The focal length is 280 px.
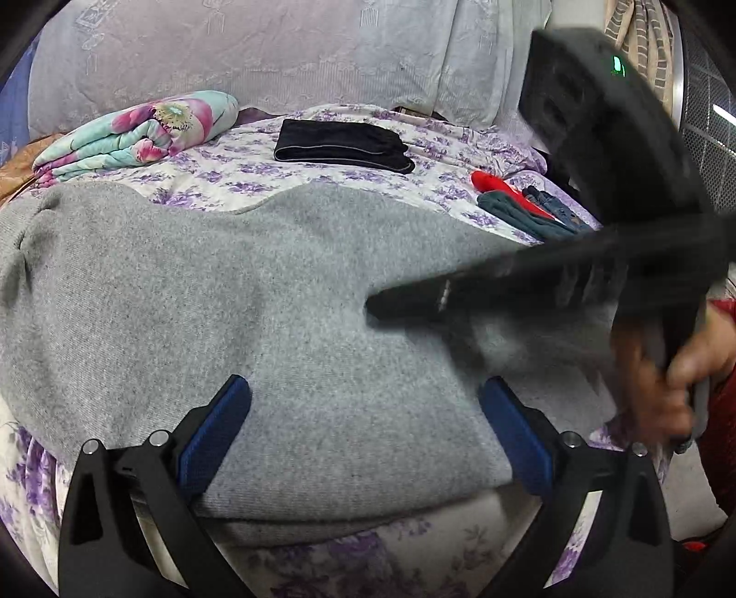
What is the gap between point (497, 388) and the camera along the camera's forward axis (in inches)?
3.55

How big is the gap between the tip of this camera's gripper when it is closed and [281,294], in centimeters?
5.6

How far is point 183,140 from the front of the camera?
358mm

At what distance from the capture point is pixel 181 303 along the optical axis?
0.355 feet

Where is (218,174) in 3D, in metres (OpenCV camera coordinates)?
(-0.209, -0.181, 0.332)

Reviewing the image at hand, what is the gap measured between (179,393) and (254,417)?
33 mm

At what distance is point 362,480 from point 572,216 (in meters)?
0.654

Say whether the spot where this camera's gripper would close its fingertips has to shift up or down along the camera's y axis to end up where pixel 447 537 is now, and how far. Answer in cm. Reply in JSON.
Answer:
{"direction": "down", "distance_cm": 4.8}

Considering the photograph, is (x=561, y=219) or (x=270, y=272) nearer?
(x=270, y=272)

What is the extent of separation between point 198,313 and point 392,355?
3.48 inches

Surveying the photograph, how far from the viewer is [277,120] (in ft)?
2.148

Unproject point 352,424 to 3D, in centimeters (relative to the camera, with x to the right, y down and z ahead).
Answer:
(-0.5, 4.2, 9.2)

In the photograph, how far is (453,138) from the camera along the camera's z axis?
2.439 ft

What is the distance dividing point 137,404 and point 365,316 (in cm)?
11.0

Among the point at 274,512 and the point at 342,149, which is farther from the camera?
the point at 342,149

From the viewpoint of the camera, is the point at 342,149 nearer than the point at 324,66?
Yes

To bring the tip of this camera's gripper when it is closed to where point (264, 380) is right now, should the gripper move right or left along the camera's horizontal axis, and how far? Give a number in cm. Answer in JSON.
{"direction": "left", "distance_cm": 3.9}

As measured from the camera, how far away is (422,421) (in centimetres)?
9.7

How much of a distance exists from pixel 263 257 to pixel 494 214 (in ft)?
1.237

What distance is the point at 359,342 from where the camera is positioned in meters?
0.123

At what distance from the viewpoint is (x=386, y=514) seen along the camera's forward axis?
0.231 feet

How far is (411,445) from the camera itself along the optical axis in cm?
8.9

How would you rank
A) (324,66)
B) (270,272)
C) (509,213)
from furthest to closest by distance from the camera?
1. (324,66)
2. (509,213)
3. (270,272)

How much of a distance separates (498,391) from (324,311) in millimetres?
85

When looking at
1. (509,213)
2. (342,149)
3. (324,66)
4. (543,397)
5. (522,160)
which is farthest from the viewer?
(522,160)

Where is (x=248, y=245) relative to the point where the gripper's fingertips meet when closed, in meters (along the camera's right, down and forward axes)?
(-0.066, -0.067, 0.017)

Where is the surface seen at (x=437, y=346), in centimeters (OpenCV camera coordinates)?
(3.4, 2.1, 13.0)
